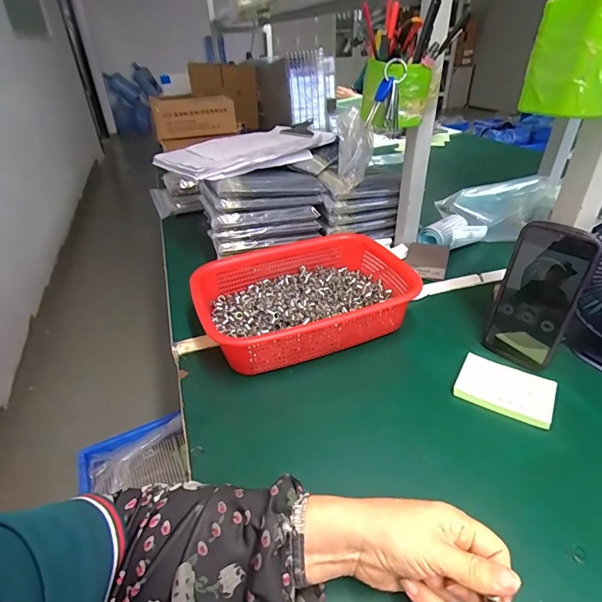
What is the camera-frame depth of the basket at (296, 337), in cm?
54.1
